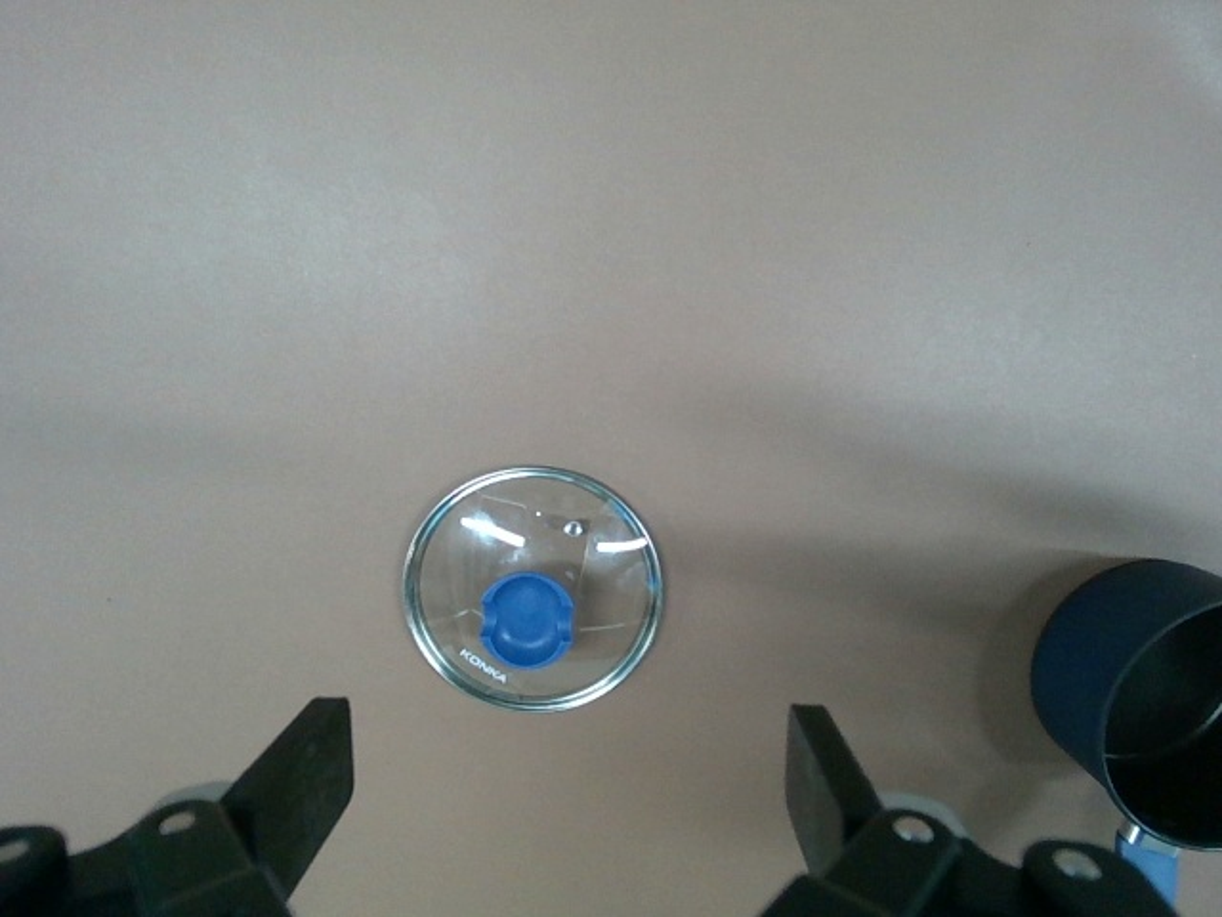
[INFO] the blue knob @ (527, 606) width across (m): 0.053
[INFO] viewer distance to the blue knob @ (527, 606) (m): 0.450
